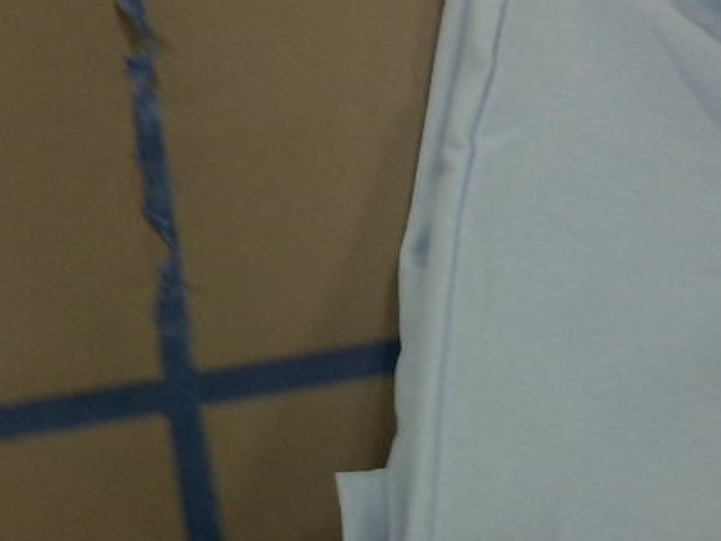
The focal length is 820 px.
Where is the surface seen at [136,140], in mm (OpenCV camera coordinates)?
(-66, -38, 244)

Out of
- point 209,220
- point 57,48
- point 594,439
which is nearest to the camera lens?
point 594,439

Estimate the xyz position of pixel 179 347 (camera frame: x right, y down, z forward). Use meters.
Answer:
(-0.049, 0.021, 0.219)

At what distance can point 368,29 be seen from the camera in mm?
267

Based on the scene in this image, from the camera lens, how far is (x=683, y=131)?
0.832ft

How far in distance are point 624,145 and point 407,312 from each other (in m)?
0.085

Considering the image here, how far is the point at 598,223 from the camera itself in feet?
0.780

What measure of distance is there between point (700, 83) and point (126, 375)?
0.191 m

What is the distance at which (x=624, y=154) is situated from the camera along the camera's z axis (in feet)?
0.816

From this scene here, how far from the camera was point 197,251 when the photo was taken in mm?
231

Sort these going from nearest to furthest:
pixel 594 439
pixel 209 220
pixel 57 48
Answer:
pixel 594 439
pixel 209 220
pixel 57 48

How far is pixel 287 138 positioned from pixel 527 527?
130mm

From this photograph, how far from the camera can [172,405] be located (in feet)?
0.697

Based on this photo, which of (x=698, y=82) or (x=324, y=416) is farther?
(x=698, y=82)

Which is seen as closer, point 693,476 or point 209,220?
point 693,476

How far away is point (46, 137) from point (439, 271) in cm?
12.2

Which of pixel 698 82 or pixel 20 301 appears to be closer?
pixel 20 301

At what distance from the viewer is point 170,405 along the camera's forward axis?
21.2 cm

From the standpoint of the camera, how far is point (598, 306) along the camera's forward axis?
0.742ft

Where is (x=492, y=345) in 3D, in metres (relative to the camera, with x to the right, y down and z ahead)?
(0.035, 0.020, 0.217)

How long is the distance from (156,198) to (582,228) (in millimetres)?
122

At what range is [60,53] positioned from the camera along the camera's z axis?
255mm

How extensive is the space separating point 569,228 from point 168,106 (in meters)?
0.123
